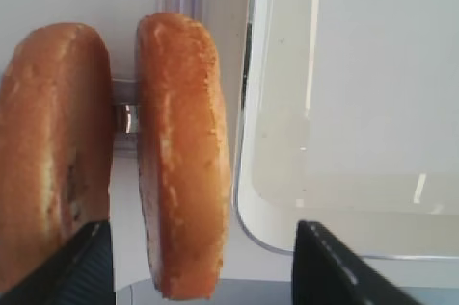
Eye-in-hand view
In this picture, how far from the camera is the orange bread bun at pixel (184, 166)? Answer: It's about 11.6 cm away.
